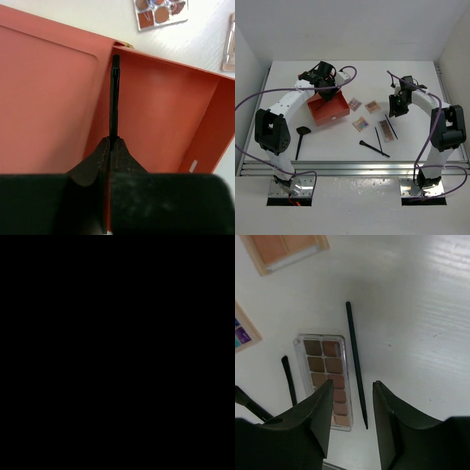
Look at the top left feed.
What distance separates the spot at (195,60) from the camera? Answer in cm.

around 25.7 centimetres

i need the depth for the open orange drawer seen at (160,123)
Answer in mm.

around 216 millimetres

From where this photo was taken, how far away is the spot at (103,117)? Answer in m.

around 0.222 metres

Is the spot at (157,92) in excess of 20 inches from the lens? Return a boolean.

false

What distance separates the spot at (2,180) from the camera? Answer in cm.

around 3.4 centimetres

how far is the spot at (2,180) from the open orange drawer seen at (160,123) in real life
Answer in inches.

around 7.7 inches

